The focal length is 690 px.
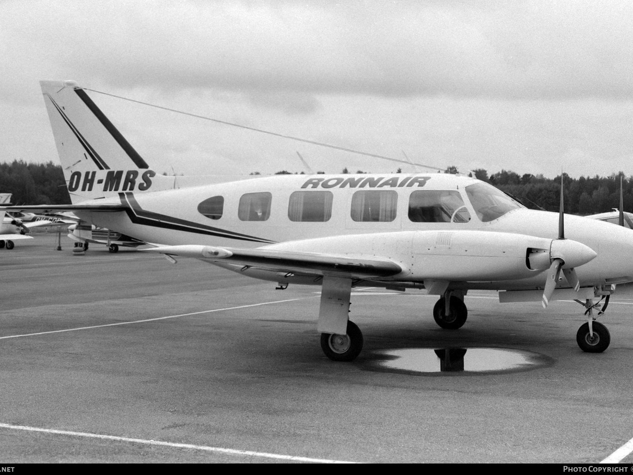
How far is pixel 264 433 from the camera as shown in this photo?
6.36 metres

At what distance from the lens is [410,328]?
13.0 metres

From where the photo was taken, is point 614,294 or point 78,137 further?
point 614,294

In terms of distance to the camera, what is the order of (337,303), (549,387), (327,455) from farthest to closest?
(337,303)
(549,387)
(327,455)

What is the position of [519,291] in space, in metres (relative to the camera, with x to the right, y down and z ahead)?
(3.13, 0.83, 10.69)

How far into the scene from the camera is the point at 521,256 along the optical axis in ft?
30.0

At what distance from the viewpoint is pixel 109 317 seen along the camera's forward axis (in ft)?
48.3

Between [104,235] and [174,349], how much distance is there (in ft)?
95.3

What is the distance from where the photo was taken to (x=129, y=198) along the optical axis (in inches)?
534

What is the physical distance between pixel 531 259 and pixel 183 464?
5.64 meters

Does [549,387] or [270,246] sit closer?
[549,387]

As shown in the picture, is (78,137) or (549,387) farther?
(78,137)

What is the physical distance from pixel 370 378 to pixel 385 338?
305cm

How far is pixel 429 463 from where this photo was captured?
17.8 ft

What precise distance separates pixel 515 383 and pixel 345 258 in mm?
2774

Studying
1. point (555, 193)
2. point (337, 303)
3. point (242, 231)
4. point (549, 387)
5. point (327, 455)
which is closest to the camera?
point (327, 455)

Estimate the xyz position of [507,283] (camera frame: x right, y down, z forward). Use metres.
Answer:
(2.86, 0.68, 10.38)

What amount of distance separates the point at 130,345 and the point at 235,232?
260cm

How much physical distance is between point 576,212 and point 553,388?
786 inches

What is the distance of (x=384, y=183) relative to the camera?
11.4m

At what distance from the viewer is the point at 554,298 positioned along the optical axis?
10.2 meters

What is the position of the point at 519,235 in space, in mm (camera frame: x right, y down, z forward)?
(2758, -28, 9408)

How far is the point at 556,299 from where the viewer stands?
10.2m
